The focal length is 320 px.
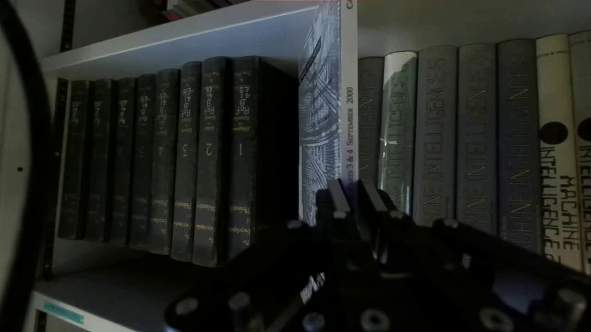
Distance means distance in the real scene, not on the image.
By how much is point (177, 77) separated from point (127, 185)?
0.655ft

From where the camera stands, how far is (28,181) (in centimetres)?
53.0

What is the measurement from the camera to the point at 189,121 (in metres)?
0.46

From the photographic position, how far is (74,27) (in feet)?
1.92

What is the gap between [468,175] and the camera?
0.35m

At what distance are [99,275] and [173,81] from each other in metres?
0.38

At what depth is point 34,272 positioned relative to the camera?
1.767 ft

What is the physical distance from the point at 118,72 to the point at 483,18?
20.23 inches

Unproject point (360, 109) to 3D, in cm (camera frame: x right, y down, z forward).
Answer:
(9.0, -7.3, 40.8)

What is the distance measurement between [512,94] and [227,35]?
0.32m

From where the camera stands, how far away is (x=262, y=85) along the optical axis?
426mm

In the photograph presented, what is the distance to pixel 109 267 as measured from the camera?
61.7 centimetres

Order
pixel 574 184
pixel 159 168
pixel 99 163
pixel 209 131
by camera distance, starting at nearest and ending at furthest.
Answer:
pixel 574 184
pixel 209 131
pixel 159 168
pixel 99 163

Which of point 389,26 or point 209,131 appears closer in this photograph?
point 389,26

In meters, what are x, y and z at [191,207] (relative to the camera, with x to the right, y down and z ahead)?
(-0.139, 0.059, 0.443)

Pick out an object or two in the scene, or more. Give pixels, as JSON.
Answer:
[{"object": "cable", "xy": [32, 139]}]

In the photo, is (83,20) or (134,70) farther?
(83,20)

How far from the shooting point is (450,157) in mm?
355
